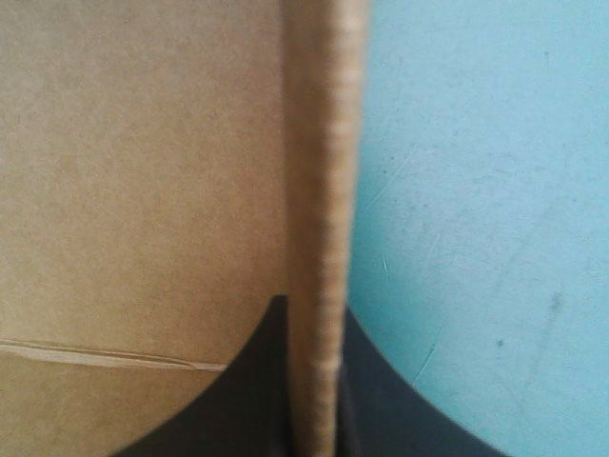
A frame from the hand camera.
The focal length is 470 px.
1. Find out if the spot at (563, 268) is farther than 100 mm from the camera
Yep.
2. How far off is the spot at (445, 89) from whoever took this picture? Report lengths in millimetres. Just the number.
285
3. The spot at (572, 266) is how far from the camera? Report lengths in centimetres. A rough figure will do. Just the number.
26
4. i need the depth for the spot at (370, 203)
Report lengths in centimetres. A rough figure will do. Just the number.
28
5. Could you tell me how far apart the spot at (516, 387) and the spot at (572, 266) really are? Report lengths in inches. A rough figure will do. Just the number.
3
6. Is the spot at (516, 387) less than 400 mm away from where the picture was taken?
Yep.
